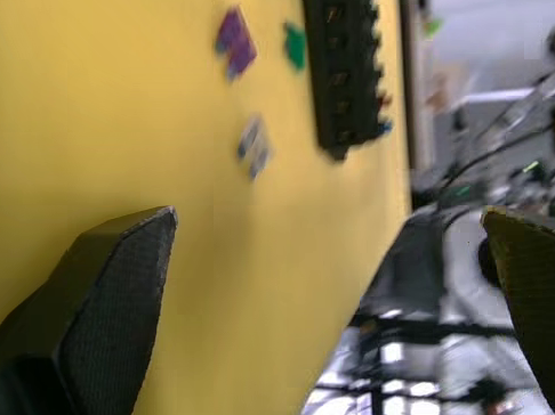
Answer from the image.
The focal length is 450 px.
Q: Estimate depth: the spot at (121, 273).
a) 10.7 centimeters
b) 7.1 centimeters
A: b
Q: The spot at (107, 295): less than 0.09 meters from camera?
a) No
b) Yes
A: b
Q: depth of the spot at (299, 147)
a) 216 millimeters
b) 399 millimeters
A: a
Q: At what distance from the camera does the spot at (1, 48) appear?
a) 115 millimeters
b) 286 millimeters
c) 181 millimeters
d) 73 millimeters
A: d
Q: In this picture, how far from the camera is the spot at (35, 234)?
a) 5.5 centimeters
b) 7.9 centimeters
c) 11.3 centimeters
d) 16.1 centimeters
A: b
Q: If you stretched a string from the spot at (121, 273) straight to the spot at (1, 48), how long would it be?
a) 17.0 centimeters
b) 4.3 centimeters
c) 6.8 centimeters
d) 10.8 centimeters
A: b
